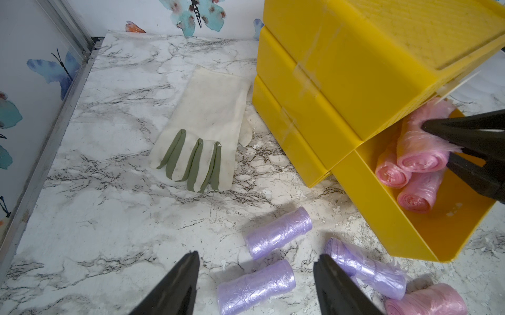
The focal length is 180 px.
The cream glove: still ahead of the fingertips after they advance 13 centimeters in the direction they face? Yep.
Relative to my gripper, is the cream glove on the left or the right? Left.
